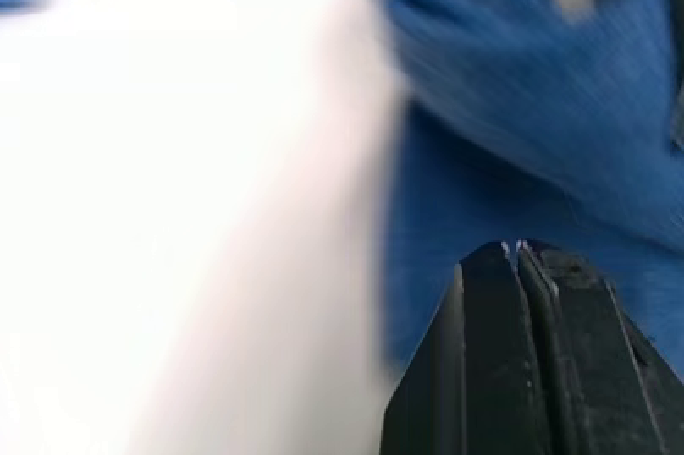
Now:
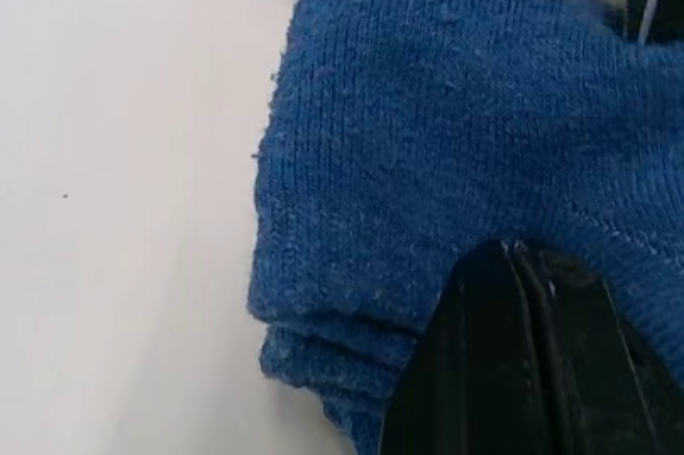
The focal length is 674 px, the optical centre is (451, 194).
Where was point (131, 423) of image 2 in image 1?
[210, 422]
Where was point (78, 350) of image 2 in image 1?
[166, 363]
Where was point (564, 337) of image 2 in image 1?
on the gripper
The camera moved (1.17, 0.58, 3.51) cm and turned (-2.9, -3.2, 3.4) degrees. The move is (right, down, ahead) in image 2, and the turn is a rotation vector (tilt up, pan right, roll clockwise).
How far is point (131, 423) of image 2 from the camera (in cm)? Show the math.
Same point in image 1: (210, 422)
Lens distortion: small
With the camera's turn undone = (210, 422) rotated by (2.9, 3.2, -3.4) degrees = (267, 393)
Shift in x = 267 - 131 = 136 px
Pixels from centre = 267 - 451 = -184 px
Depth = (focal length * move right - pixels from centre * move ahead) / shift = (674 * 1.17 - (-184) * 3.51) / 136 = (788.58 - (-645.84)) / 136 = 1434.42 / 136 = 10.5 cm
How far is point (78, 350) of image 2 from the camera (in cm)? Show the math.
Same point in image 1: (166, 363)
Lens distortion: small
With the camera's turn undone = (166, 363) rotated by (2.9, 3.2, -3.4) degrees = (221, 339)
Shift in x = 221 - 78 = 143 px
Pixels from centre = 221 - 451 = -230 px
Depth = (focal length * move right - pixels from centre * move ahead) / shift = (674 * 1.17 - (-230) * 3.51) / 143 = (788.58 - (-807.3)) / 143 = 1595.88 / 143 = 11.2 cm
